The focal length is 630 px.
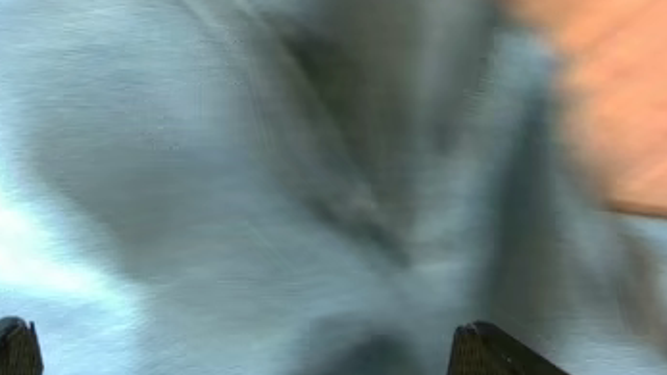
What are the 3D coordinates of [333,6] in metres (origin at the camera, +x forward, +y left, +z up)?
(0.159, 0.000, 0.047)

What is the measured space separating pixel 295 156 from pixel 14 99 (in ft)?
0.256

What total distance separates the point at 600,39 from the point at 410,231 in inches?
2.76

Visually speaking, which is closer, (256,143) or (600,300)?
(256,143)

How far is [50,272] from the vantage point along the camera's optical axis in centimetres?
17.4

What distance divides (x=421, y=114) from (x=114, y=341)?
0.110 meters

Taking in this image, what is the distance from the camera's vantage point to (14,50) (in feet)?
0.505

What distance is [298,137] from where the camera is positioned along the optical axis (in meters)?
0.169

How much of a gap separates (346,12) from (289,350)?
0.323 feet

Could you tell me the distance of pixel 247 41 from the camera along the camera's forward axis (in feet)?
0.523

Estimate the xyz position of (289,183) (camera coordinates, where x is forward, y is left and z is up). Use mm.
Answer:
(173, 13, 1)

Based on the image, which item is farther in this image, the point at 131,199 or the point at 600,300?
the point at 600,300

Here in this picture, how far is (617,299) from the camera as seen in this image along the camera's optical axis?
0.629ft

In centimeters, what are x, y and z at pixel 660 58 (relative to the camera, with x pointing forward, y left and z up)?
(17.1, -8.3, 3.4)

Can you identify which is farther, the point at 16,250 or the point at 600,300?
the point at 600,300

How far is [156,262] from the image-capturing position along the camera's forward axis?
176 millimetres

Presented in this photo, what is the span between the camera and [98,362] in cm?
18.5

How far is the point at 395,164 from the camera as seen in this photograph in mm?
174

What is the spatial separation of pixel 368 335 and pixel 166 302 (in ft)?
0.194

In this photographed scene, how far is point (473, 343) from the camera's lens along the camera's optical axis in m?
0.093

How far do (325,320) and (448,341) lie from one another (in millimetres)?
36
